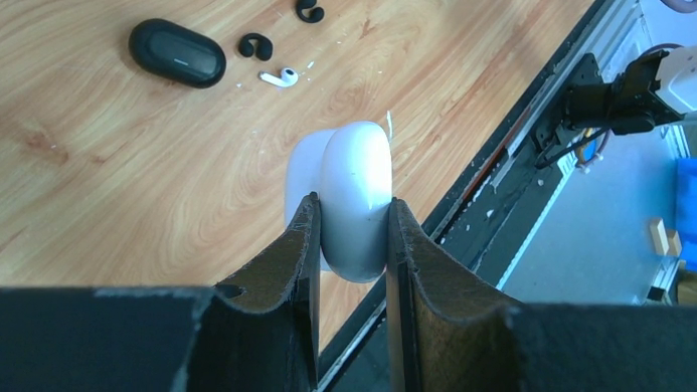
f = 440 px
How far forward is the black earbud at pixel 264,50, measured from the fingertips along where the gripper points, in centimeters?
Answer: 20.8cm
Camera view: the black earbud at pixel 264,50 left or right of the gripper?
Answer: left
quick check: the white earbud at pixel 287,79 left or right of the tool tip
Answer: left
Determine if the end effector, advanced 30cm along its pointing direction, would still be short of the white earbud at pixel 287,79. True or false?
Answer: false
